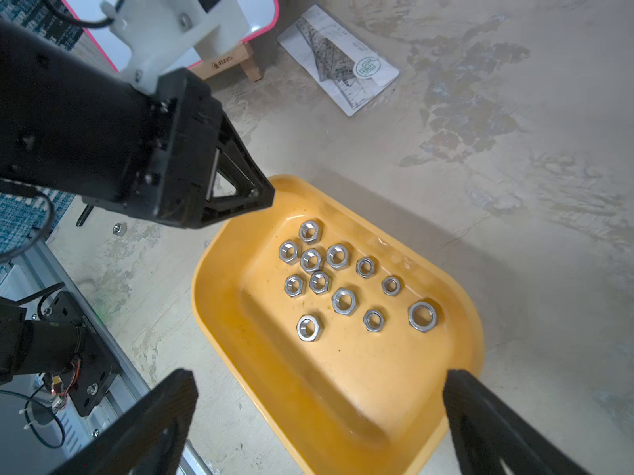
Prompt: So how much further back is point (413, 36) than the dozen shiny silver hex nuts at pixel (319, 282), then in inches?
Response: Approximately 2.1 inches.

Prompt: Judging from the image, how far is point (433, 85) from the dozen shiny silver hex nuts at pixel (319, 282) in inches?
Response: About 9.9 inches apart.

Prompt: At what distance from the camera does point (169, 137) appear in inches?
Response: Roughly 4.8 inches.

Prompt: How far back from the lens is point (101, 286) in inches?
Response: Around 16.9 inches.

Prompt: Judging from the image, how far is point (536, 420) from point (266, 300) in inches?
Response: Roughly 10.1 inches.

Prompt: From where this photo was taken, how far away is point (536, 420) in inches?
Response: Close to 7.8 inches.

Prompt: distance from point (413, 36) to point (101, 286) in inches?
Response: It comes to 22.5 inches.

